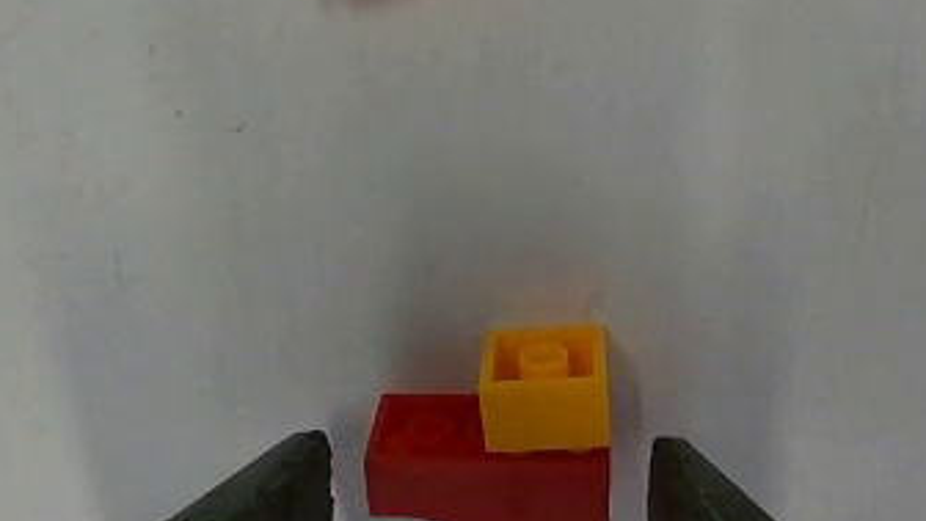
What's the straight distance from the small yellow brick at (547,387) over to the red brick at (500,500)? Best guess: 1.8 centimetres.
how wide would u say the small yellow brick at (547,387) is I'd put it at 1.6 centimetres.
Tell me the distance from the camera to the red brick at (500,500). I'd say 14.1 centimetres.
